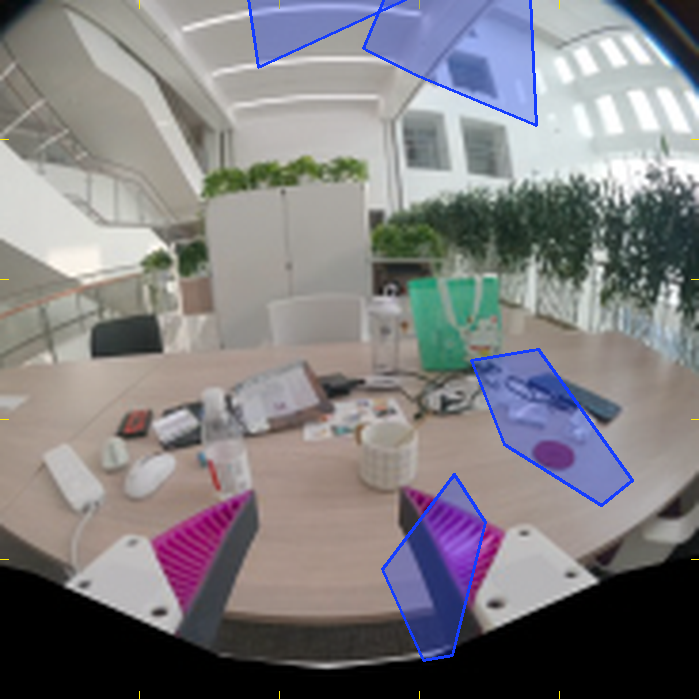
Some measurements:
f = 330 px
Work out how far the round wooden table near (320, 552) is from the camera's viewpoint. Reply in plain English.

Estimated at 0.341 m.

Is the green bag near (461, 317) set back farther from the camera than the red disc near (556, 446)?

Yes.

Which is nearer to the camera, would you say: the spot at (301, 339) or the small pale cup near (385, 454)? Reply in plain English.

The small pale cup near (385, 454), it seems.

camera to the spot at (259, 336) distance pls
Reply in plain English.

That's 3.133 m.

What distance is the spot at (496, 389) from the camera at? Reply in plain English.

It's about 0.738 m away.

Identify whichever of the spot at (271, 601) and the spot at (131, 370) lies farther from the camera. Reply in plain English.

The farther one is the spot at (131, 370).

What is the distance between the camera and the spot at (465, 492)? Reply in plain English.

0.434 m from the camera.

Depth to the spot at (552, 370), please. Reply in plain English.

Maybe 0.867 m.

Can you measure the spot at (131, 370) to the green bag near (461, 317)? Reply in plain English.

My estimate is 1.094 m.

